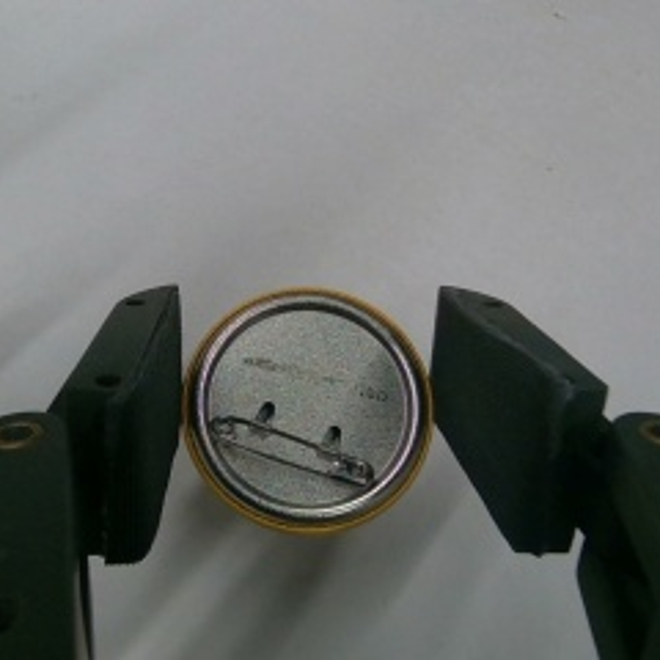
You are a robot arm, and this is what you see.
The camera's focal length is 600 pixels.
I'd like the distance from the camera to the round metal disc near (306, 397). 10.4 centimetres
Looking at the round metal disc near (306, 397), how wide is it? 4.1 centimetres
